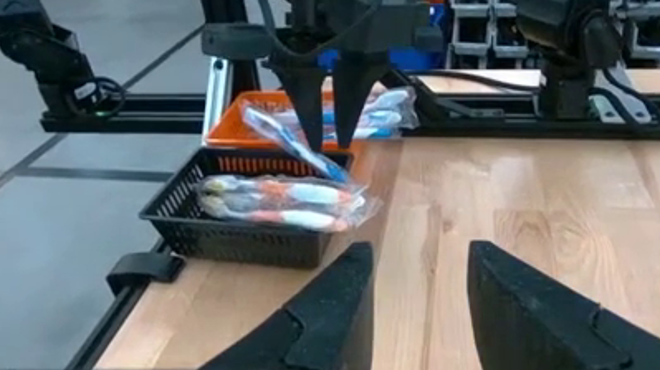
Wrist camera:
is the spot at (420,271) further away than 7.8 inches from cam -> Yes
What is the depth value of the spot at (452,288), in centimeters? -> ~40.2 centimeters
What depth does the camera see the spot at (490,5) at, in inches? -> ~81.5 inches
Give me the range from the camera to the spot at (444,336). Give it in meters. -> ~0.368 meters
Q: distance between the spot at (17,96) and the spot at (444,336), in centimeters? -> ~337.1 centimeters
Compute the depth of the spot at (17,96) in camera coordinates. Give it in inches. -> ~122.8 inches
